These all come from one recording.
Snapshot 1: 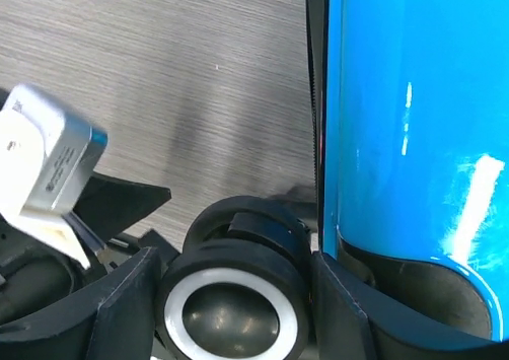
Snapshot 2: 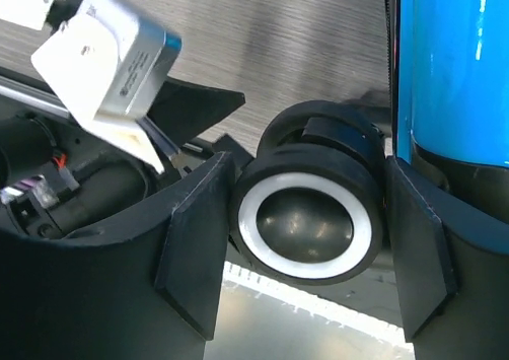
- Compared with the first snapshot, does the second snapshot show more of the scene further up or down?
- Down.
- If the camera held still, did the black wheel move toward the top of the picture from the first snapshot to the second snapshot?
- Yes.
